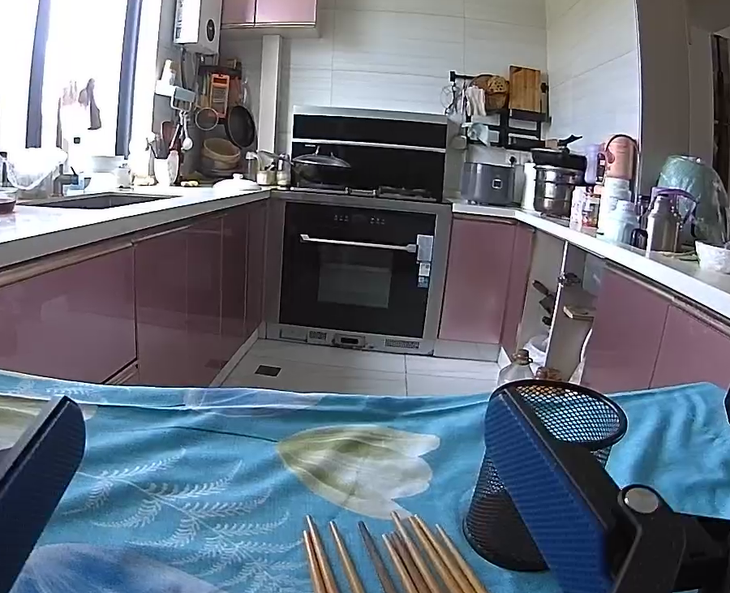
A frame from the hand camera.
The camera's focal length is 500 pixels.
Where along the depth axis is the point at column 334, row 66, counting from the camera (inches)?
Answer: Roughly 110.9 inches.
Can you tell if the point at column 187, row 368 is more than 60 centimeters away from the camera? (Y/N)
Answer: Y.
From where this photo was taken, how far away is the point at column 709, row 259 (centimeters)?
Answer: Roughly 100.2 centimeters.
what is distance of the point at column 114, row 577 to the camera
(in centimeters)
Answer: Roughly 22.3 centimeters.
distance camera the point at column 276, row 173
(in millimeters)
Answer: Roughly 2780 millimeters.
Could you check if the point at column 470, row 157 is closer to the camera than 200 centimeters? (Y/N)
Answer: N.
